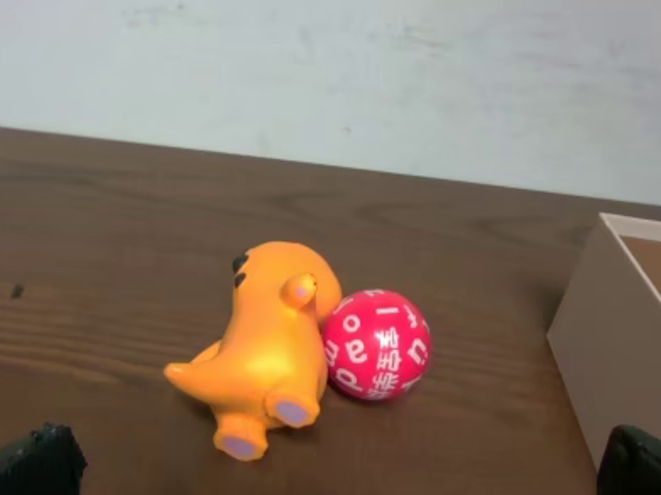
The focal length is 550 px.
**Question:** Which way in the image should the red numbered ball be dragged so it ends up nearer the orange dinosaur, right or left?
[A] left
[B] right
**Answer:** A

**Question:** Of the red numbered ball or the orange dinosaur, which one would someone be wrong to call the one on the right in this photo?
[A] the red numbered ball
[B] the orange dinosaur
**Answer:** B

